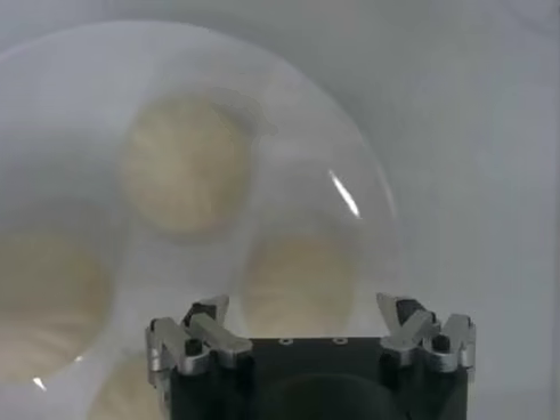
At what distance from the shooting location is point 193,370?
0.138 metres

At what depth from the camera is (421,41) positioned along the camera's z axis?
293 mm

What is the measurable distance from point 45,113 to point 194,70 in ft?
0.300

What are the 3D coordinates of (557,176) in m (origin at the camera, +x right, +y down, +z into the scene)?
(0.245, -0.030, 0.321)

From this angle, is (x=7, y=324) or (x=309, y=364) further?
(x=7, y=324)

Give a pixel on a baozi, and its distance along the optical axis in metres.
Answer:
(299, 280), 0.266 metres

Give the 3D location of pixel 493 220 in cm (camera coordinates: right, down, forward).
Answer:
(17.6, 0.9, 30.2)

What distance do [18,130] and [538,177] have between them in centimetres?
38.8

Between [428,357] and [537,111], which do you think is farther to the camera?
[537,111]

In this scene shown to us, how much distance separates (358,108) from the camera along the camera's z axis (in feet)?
0.922

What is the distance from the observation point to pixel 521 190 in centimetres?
31.1

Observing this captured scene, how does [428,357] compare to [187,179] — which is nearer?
[428,357]

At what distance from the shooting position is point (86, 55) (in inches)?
8.69

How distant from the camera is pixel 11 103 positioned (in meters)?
0.212

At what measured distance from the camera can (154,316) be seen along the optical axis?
0.239 meters

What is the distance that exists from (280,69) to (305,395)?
0.205 m

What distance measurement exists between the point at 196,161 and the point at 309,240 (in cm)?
9.5

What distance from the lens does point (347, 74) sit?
27.9cm
